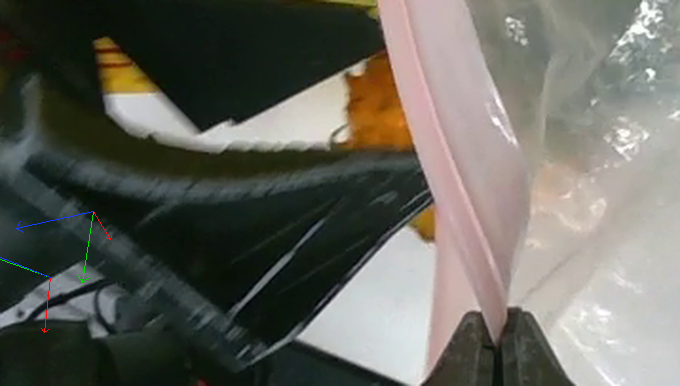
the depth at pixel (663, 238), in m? 0.313
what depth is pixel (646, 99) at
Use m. 0.310
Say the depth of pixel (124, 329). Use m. 0.685
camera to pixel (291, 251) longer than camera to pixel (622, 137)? No.
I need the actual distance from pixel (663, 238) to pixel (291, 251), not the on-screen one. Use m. 0.163
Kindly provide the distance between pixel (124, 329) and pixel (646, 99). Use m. 0.493
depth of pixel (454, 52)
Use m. 0.143
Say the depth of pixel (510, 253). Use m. 0.133
